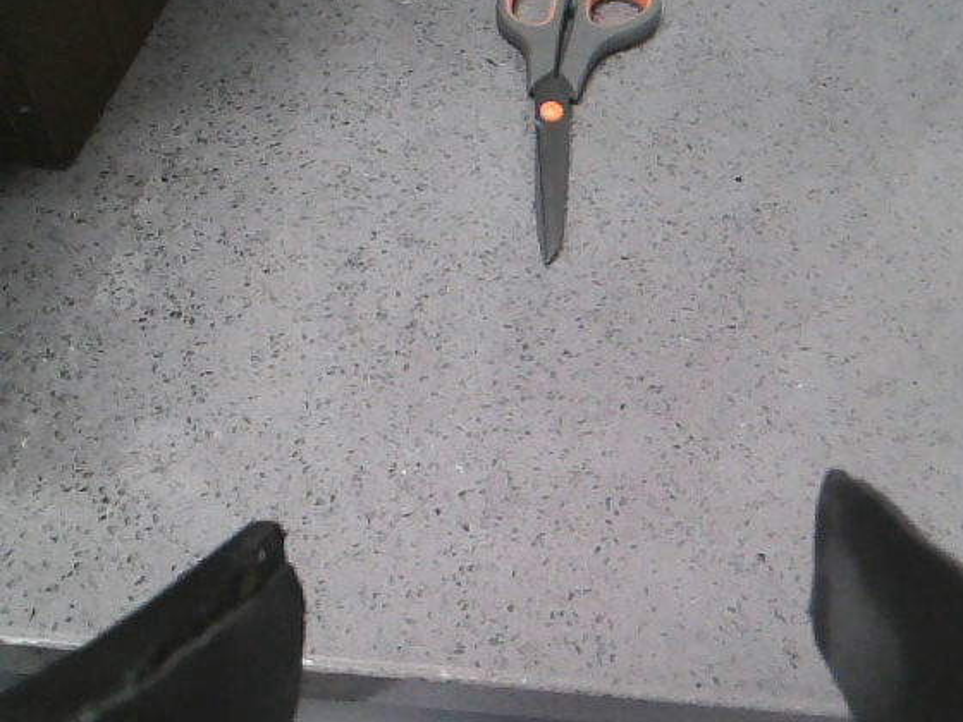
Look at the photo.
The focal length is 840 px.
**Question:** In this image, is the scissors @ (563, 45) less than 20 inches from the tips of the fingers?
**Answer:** yes

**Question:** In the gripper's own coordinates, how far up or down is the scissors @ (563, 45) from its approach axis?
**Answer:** up 2.5 inches

